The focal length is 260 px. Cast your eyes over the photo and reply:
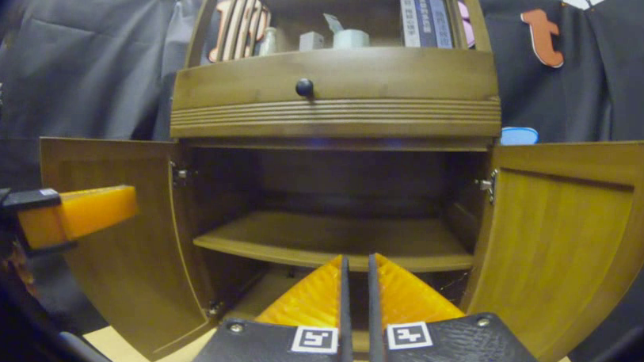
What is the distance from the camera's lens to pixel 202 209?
0.483 meters

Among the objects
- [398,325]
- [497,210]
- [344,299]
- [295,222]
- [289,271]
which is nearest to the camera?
[398,325]

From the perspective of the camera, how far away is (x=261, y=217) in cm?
62.4

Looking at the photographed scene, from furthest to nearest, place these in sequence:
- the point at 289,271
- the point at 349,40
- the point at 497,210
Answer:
1. the point at 289,271
2. the point at 349,40
3. the point at 497,210

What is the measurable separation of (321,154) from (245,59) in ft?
1.236

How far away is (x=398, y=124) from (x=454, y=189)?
1.060ft

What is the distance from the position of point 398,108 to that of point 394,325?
0.971ft

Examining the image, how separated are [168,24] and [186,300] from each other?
911mm

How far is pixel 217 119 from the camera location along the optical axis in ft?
1.176

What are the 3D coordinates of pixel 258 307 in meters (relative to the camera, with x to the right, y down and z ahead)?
(-0.178, 0.389, 0.592)

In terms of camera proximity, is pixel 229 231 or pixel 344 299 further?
pixel 229 231

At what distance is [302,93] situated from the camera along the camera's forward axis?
314 mm

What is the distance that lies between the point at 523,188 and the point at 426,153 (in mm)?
392

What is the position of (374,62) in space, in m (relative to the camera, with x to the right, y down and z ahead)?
(0.069, -0.183, 0.307)

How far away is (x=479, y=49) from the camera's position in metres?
0.303

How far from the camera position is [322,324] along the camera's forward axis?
0.267ft

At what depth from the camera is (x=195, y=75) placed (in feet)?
1.166

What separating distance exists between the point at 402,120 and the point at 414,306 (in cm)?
27.1

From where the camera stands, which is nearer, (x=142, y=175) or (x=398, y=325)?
(x=398, y=325)

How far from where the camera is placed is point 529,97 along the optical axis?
0.620m

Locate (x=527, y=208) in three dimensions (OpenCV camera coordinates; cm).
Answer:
(22.6, 4.4, 21.5)

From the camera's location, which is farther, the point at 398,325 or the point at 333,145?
the point at 333,145

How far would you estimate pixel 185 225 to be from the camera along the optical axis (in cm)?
42.9
